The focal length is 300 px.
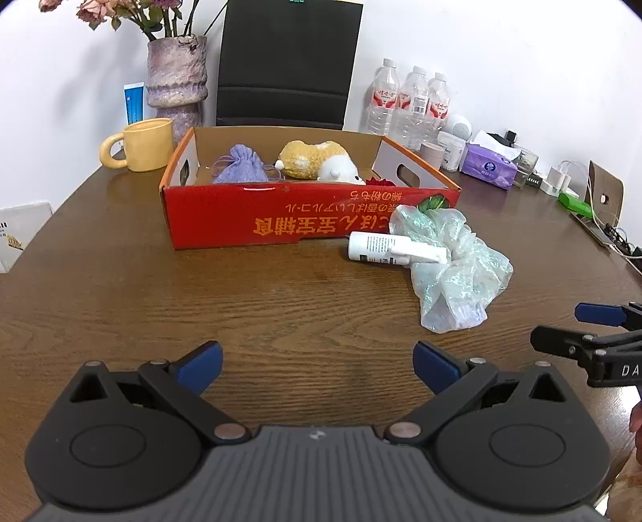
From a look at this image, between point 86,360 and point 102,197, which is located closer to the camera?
point 86,360

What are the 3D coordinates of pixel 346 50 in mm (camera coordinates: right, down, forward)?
(51, -408, 449)

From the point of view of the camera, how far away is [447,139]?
59.7cm

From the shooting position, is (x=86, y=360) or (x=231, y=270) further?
(x=231, y=270)

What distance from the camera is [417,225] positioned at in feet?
0.967

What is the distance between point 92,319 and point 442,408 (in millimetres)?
261

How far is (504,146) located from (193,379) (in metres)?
0.821

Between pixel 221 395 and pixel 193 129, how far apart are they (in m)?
0.390

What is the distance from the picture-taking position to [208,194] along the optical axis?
0.248 metres

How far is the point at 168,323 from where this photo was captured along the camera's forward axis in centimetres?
21.4

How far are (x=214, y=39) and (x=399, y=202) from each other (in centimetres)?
55.3

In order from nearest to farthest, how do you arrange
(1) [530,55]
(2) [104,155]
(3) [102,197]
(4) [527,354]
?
(4) [527,354]
(3) [102,197]
(2) [104,155]
(1) [530,55]

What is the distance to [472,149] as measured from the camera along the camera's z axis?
1.961 feet

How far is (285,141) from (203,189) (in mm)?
251

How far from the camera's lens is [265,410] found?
0.174 metres

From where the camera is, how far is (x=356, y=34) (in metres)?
0.428

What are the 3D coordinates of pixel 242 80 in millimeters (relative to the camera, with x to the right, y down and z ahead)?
(-143, -353, 469)

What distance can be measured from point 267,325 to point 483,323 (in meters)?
0.202

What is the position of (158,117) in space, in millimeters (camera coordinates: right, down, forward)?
(-331, -314, 498)

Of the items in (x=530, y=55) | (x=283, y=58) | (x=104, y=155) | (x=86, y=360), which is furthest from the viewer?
(x=530, y=55)

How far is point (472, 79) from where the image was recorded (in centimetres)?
61.4

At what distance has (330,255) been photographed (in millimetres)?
305

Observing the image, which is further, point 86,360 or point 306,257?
point 306,257
